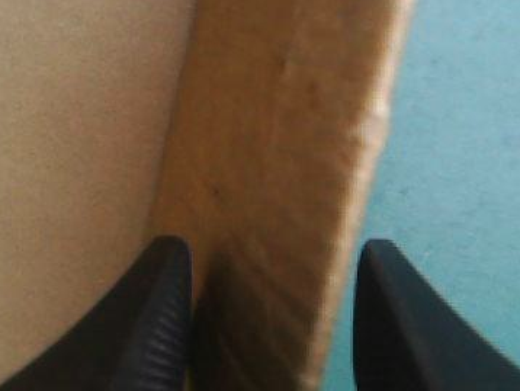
Query: how far to the box located at (103, 15) from the fingertips
Use millimeters.
Result: 89
